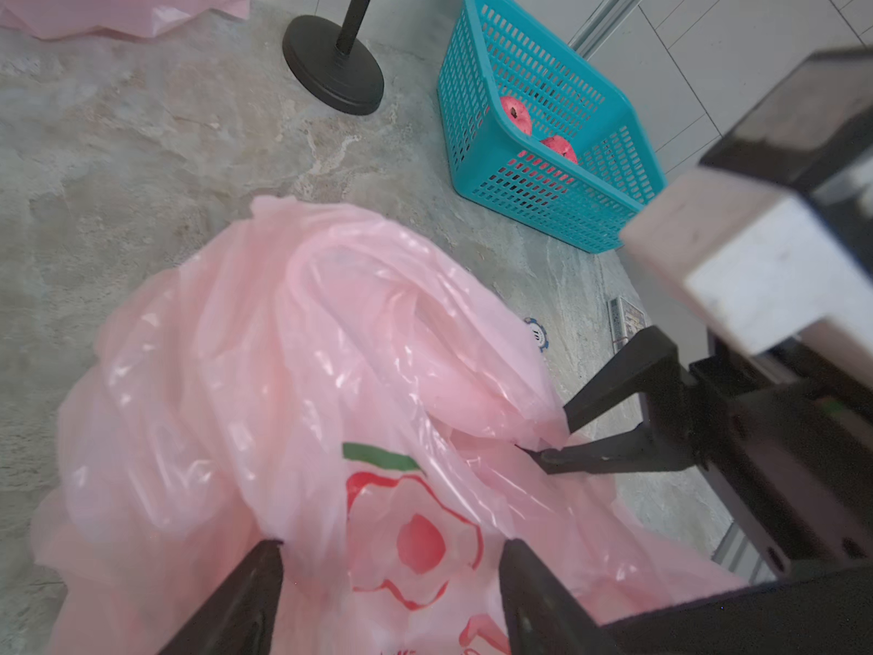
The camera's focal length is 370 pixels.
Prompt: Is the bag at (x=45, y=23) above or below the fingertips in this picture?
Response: above

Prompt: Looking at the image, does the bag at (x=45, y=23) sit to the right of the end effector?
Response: no

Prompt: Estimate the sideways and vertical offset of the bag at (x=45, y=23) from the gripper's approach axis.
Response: left 23.4 cm and up 15.5 cm

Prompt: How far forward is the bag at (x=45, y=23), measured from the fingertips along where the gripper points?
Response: 24.8 cm

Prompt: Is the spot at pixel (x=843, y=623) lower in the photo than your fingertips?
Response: yes

